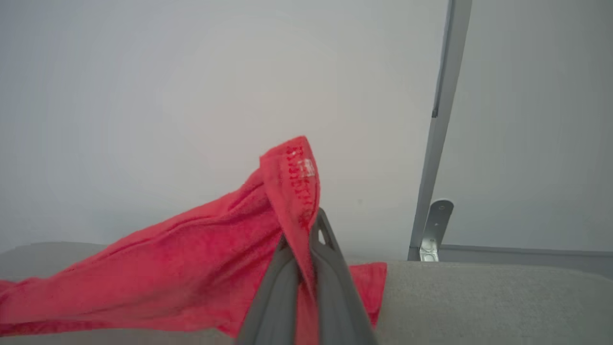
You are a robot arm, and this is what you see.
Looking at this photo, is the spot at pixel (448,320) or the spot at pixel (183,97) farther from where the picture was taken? the spot at pixel (183,97)
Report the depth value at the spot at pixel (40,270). approx. 391 millimetres
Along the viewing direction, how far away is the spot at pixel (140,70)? approx. 378 millimetres
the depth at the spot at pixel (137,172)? approx. 471 millimetres
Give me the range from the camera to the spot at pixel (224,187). approx. 471 millimetres
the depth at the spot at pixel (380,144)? approx. 399 millimetres
